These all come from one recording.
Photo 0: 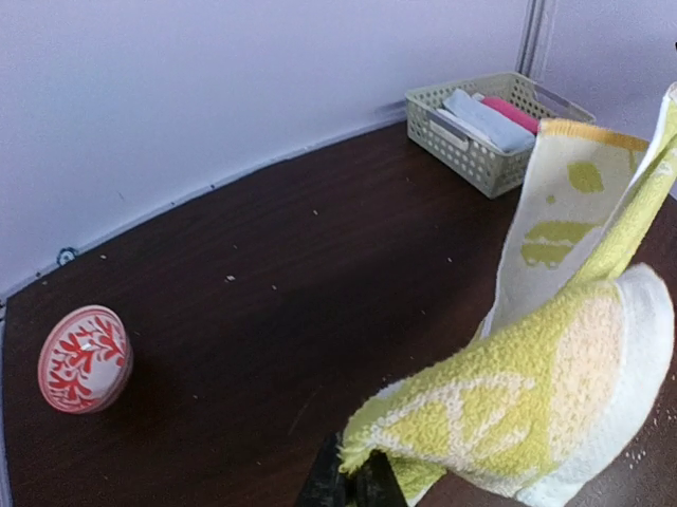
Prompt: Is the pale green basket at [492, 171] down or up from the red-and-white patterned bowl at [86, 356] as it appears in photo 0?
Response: up

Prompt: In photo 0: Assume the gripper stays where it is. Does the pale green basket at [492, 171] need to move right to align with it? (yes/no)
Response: no

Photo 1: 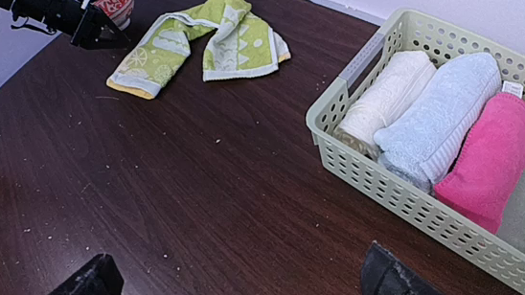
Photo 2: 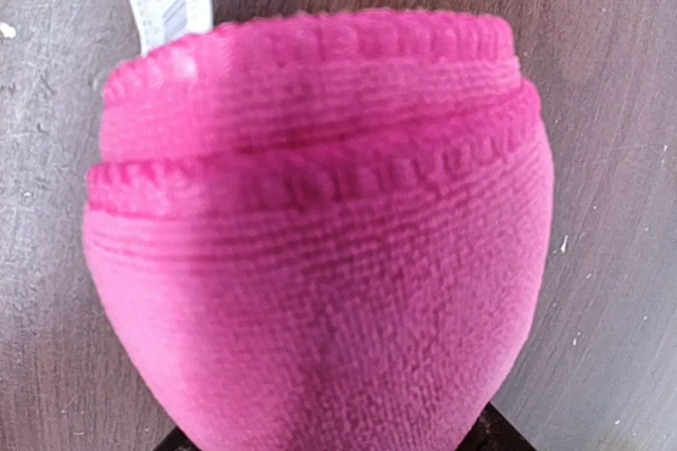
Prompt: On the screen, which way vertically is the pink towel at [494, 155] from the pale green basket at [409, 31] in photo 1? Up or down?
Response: down

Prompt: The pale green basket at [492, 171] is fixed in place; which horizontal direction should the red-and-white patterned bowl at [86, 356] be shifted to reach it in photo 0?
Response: right

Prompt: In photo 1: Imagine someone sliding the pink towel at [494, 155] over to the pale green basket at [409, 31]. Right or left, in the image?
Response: left

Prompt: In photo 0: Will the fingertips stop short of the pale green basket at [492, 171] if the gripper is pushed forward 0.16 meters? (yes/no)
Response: yes

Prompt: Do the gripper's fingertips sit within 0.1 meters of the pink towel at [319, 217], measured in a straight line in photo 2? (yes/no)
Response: yes

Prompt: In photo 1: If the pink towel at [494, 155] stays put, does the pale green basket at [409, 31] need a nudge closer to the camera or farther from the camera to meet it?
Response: closer

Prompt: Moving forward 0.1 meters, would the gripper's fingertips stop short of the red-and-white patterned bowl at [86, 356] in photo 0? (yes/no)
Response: yes

